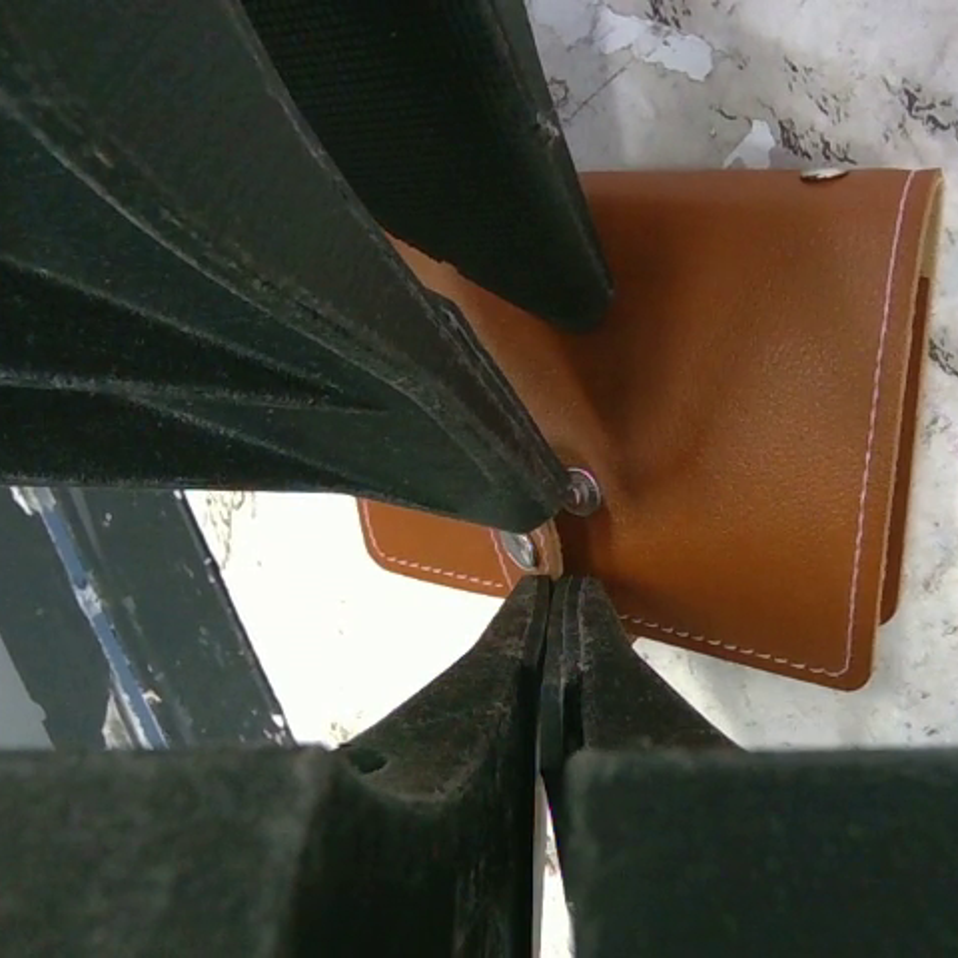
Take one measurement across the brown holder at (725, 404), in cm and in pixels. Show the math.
True span ≈ 7.8 cm
Opposite edges: (672, 172), (672, 643)
Span in pixels = 643 − 172 = 471 px
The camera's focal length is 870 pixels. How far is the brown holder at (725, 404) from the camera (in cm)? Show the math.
Distance = focal length × true span / span in pixels = 870 × 7.8 / 471 = 14.4 cm
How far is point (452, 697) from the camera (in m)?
0.091
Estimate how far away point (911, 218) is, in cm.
11.8
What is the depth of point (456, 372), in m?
0.094
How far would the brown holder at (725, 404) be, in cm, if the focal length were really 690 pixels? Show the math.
Distance = focal length × true span / span in pixels = 690 × 7.8 / 471 = 11.4 cm
